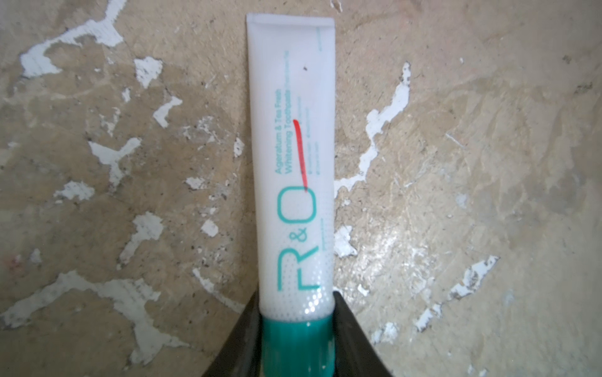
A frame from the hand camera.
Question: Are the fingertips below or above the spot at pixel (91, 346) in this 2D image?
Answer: Above.

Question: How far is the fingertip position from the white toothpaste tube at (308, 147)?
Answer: 2.6 inches.

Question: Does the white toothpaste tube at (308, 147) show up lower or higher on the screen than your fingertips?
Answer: Higher.

